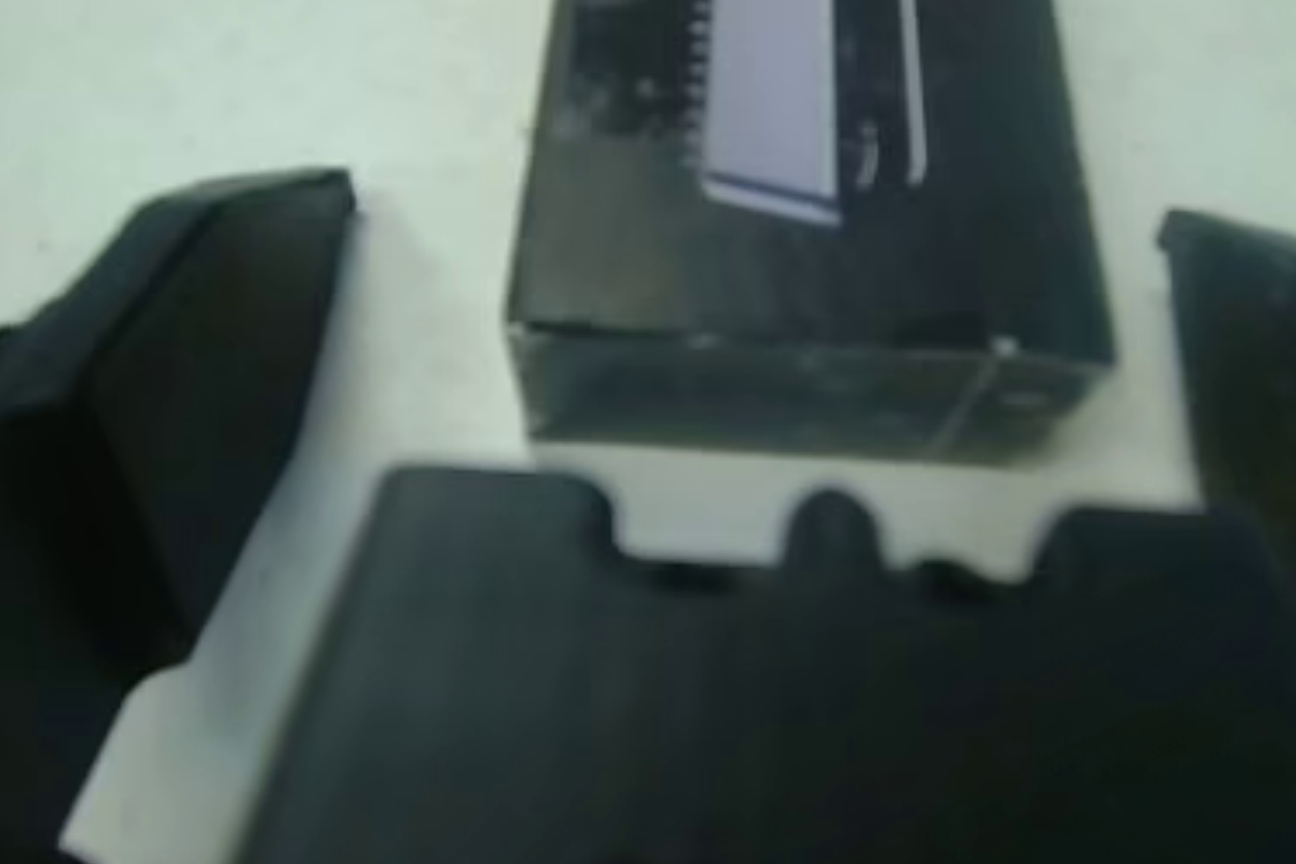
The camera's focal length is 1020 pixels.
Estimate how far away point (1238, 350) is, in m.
0.099
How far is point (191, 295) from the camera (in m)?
0.085
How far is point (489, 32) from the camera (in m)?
0.138
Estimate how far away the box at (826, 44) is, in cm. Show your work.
Physical span ≈ 5.3 cm
Edge pixels: (555, 29), (1059, 57)
Apparent span = √((1059 - 555)² + (57 - 29)²) = 505 px
Distance = focal length · physical span / apparent span = 1020 · 5.3 / 505 = 10.7 cm
